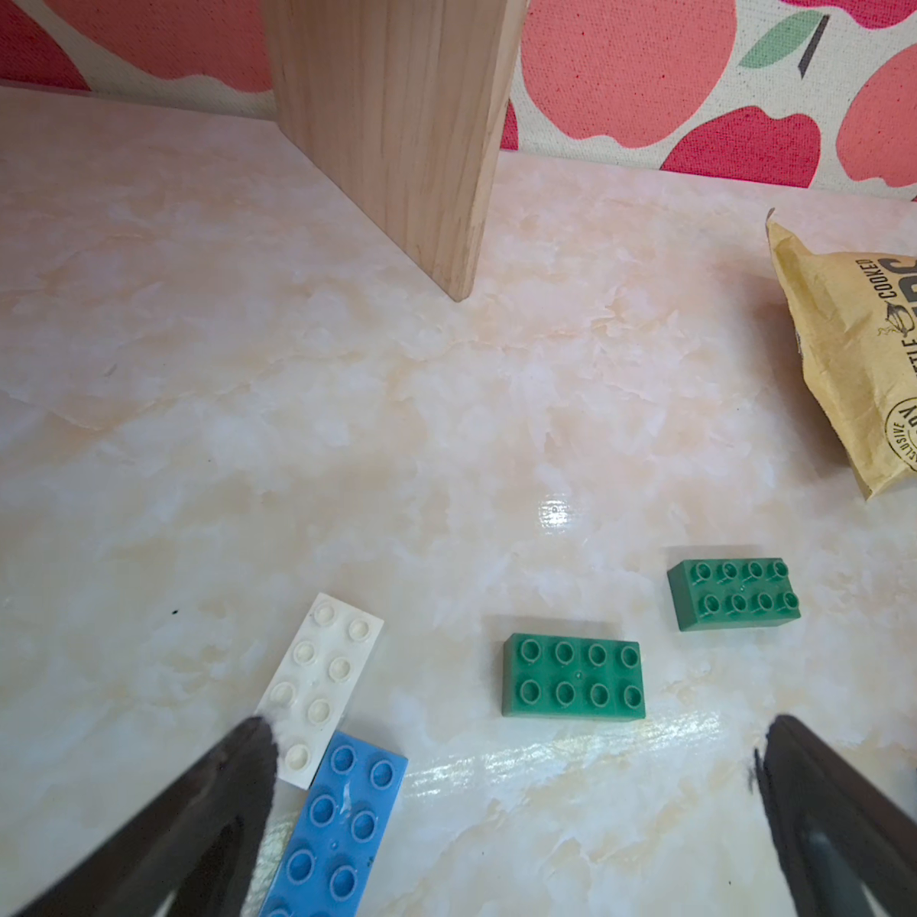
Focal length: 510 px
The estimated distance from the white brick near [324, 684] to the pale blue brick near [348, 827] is 1.9 inches.
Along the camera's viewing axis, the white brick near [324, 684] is 8.3 inches out.
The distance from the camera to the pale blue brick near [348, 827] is 7.5 inches.
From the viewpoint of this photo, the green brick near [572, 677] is 9.3 inches away.
